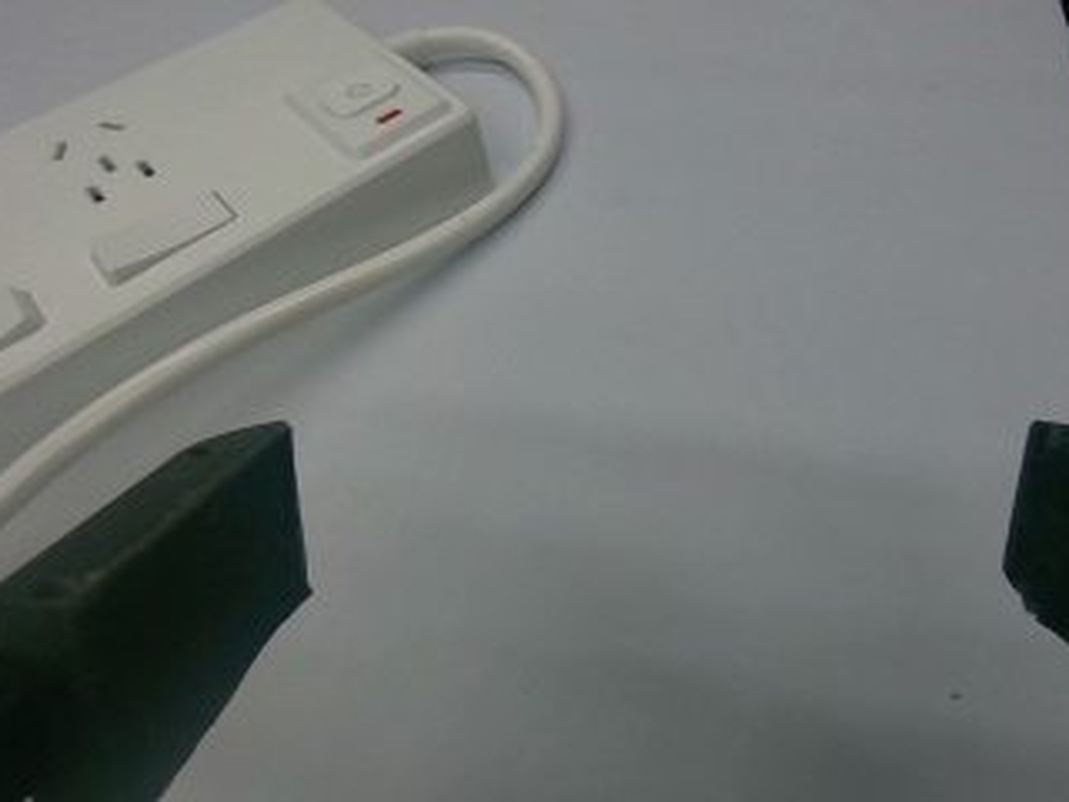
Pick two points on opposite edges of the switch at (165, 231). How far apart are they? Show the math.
Real span: about 2.9 cm
Edge pixels: (97, 266), (222, 203)
Span in pixels = sqrt((222 - 97)^2 + (266 - 203)^2) = 140 px
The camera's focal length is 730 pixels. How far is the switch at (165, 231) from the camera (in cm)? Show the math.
Depth = focal length * real span / span in pixels = 730 * 2.9 / 140 = 15.1 cm
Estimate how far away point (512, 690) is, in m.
0.12
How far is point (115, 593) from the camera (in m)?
0.06
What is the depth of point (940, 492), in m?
0.14
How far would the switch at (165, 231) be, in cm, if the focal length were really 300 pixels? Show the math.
Depth = focal length * real span / span in pixels = 300 * 2.9 / 140 = 6.2 cm
